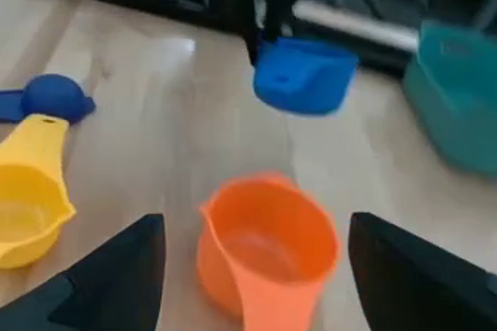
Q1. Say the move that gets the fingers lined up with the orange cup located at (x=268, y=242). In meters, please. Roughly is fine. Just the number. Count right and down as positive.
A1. (0.03, 0.12)

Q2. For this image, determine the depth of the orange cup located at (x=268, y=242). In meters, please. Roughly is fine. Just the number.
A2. 0.32

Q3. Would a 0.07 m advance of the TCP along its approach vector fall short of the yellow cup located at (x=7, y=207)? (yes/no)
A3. yes

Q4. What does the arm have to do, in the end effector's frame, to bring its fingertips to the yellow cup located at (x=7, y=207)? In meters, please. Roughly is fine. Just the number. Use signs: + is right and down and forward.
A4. (-0.14, 0.08, 0.16)

